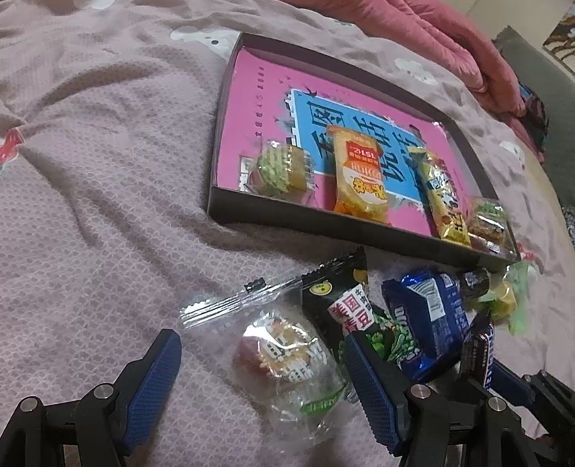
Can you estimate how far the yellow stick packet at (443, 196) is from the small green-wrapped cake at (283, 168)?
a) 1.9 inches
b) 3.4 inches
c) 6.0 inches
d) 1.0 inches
c) 6.0 inches
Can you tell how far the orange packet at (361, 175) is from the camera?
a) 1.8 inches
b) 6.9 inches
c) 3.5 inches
b) 6.9 inches
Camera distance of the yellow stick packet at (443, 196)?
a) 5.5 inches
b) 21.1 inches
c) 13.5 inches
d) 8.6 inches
d) 8.6 inches
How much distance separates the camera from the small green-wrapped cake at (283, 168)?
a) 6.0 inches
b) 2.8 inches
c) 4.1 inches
a) 6.0 inches
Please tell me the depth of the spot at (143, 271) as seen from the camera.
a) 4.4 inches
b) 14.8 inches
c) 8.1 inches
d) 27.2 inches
a) 4.4 inches
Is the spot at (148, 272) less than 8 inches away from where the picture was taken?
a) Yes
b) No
a) Yes
